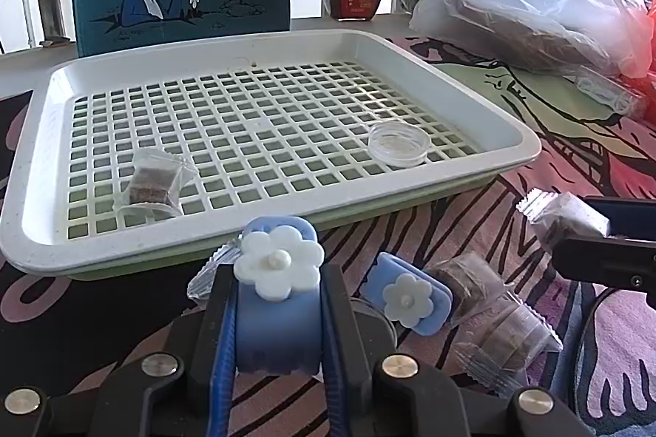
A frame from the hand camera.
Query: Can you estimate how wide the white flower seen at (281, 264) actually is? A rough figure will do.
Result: About 2 centimeters.
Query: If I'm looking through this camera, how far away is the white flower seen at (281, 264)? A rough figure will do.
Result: About 11 centimeters.
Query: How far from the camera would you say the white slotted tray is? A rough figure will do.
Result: About 33 centimeters.
